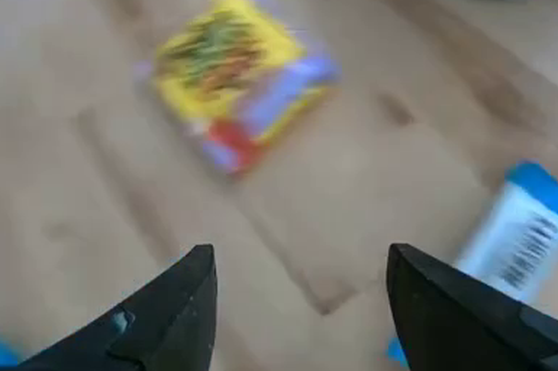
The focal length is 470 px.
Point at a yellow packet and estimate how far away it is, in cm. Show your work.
Position in the image: (236, 70)
Edges: (184, 127), (286, 25)
Size in the image = sqrt((286 - 184)^2 + (127 - 25)^2) = 144 px
True size ≈ 6.8 cm
Distance = focal length * true size / size in the image = 470 * 6.8 / 144 = 22.2 cm
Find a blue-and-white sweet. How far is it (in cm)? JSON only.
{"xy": [519, 244], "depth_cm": 17.5}
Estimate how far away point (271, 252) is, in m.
0.203
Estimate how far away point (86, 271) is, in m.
0.213
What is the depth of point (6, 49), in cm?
26.5
